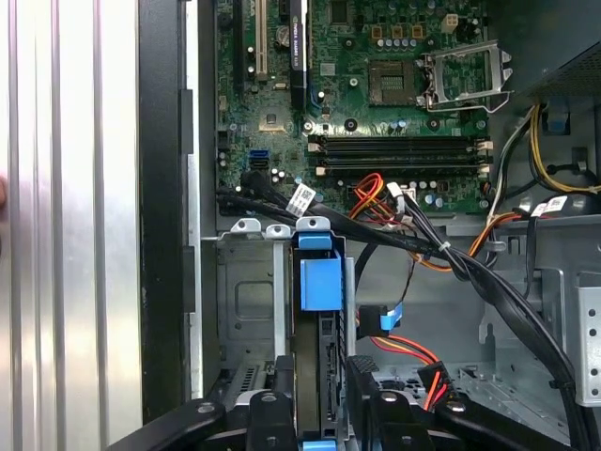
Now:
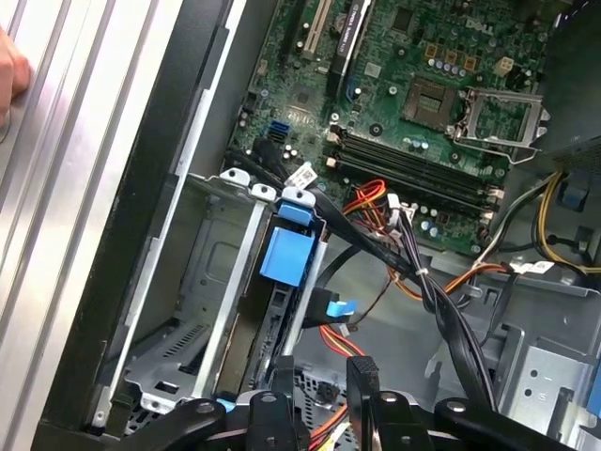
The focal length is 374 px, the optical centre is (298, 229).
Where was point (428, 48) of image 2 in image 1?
[373, 30]
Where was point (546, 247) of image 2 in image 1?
[549, 179]
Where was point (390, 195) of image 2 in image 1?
[389, 185]
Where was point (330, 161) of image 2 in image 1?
[318, 170]
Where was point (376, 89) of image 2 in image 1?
[337, 86]
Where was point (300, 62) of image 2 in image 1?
[257, 85]
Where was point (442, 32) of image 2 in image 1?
[380, 10]
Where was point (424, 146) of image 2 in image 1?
[402, 124]
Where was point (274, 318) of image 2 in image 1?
[329, 347]
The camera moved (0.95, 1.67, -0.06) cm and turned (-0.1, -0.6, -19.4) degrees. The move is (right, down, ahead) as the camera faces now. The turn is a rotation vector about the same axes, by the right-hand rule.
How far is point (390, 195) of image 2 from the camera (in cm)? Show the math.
In image 1: (389, 185)
Lens distortion: small
Without the rotation = (389, 185) rotated by (0.1, 0.6, 19.4) degrees = (403, 218)
Shift in y = 218 − 195 = 23 px
Pixels from centre = 218 − 229 = -11 px
Depth = (focal length × move down − pixels from centre × move ahead) ÷ shift = (374 × 1.67 − (-11) × (-0.06)) ÷ 23 = (624.58 − 0.66) ÷ 23 = 623.92 ÷ 23 = 27.1 cm
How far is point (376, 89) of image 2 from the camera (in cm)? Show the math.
In image 1: (337, 86)
Lens distortion: small
Without the rotation = (337, 86) rotated by (0.1, 0.6, 19.4) degrees = (386, 107)
Shift in y = 107 − 89 = 18 px
Pixels from centre = 107 − 229 = -122 px
Depth = (focal length × move down − pixels from centre × move ahead) ÷ shift = (374 × 1.67 − (-122) × (-0.06)) ÷ 18 = (624.58 − 7.32) ÷ 18 = 617.26 ÷ 18 = 34.3 cm
